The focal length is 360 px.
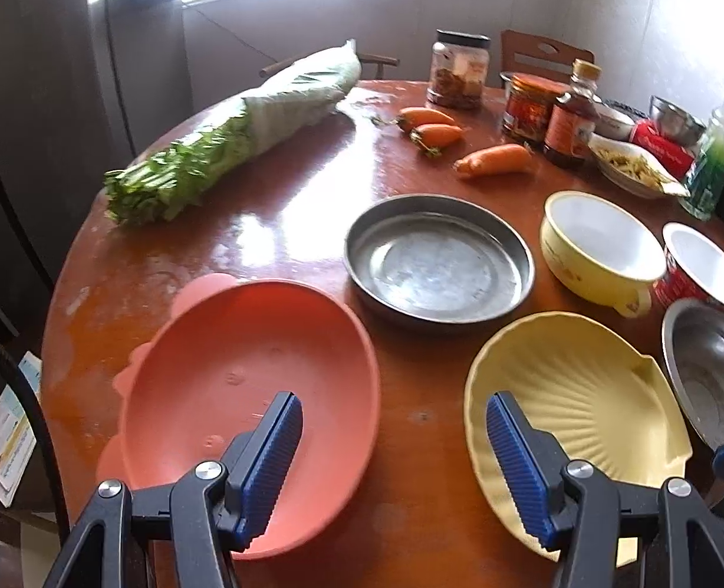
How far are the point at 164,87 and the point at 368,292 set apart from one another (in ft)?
3.678

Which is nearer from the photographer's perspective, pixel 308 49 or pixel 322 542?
pixel 322 542

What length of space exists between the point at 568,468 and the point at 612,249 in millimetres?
282

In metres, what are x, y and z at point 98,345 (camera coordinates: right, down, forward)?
(-0.196, 0.035, 0.213)

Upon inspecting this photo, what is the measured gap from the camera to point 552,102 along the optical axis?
1.316ft

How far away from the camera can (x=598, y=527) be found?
49 mm

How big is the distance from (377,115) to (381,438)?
1.587 ft

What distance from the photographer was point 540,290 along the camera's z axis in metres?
0.254

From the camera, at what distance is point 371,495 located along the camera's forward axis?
0.517ft

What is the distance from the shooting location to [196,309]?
0.202 meters

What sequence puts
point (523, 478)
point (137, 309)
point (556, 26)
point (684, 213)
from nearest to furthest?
1. point (523, 478)
2. point (137, 309)
3. point (684, 213)
4. point (556, 26)

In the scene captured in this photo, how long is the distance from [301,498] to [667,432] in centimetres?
21.3

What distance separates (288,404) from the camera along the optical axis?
108mm

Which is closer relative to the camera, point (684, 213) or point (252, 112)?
point (252, 112)

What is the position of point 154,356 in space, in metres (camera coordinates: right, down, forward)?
(-0.119, 0.034, 0.180)

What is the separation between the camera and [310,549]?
0.138 metres

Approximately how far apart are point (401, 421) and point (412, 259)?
0.427 feet

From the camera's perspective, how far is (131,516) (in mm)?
60

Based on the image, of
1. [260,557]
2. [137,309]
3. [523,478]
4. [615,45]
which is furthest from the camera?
[615,45]

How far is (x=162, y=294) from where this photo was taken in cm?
24.8

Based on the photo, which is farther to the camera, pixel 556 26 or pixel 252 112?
pixel 556 26

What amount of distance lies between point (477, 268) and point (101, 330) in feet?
0.968

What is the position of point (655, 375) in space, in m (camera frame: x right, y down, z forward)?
(0.184, 0.052, 0.169)
